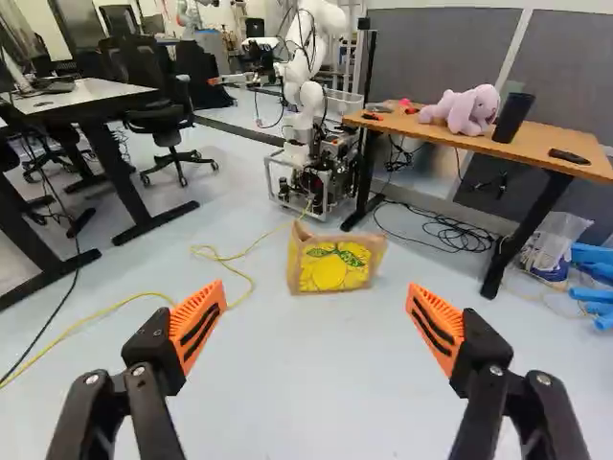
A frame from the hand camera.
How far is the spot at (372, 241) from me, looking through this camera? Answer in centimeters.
108.4 centimeters
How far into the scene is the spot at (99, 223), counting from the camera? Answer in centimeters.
161.3 centimeters
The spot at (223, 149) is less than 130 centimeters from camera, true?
No
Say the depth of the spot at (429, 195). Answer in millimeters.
1680 millimeters
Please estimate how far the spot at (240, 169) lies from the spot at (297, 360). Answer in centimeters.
192.9 centimeters
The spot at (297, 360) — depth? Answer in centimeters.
93.4 centimeters
